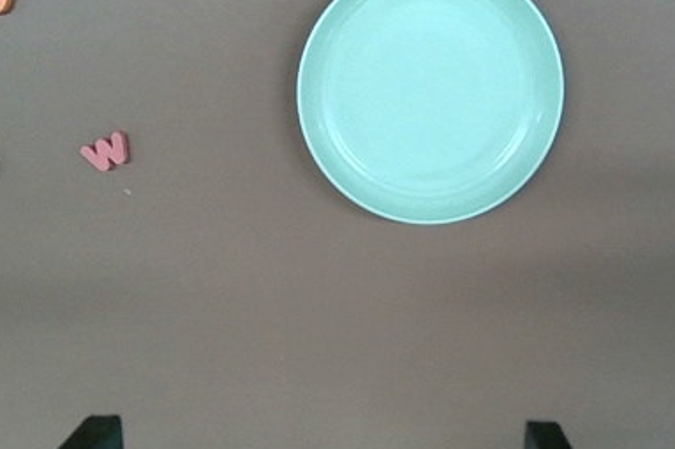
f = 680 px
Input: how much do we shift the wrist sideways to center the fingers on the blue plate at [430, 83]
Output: 5.8 centimeters to the right.
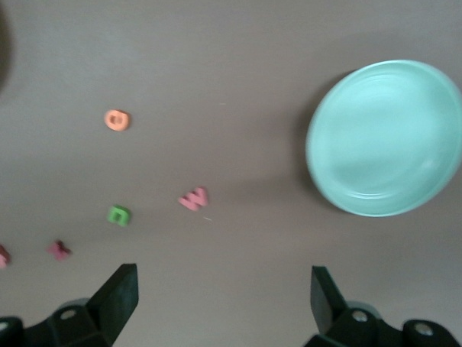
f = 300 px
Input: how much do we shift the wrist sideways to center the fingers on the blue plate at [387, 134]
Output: 19.7 centimeters to the right.
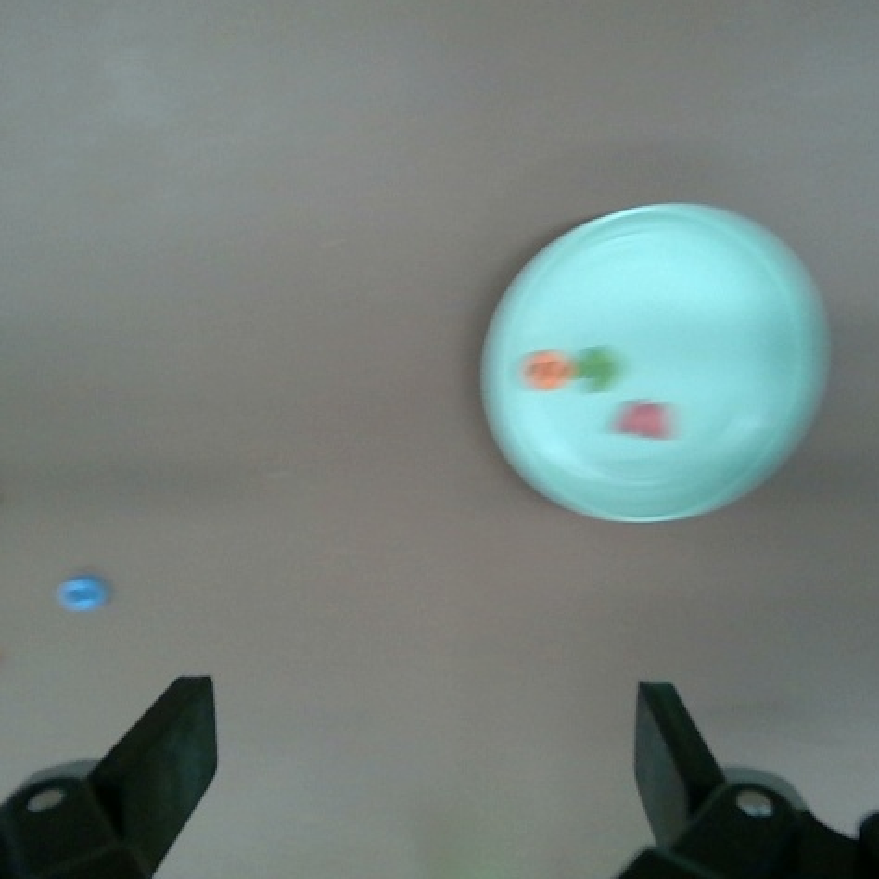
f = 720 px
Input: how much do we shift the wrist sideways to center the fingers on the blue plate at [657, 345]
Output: 12.6 centimeters to the right.
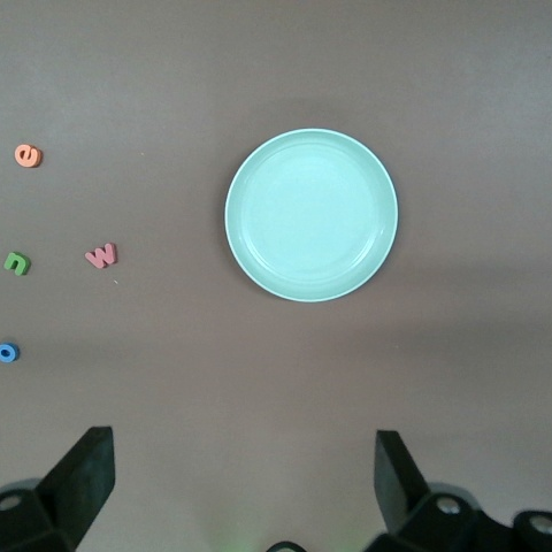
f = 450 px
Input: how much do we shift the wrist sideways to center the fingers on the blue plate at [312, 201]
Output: 5.5 centimeters to the right.
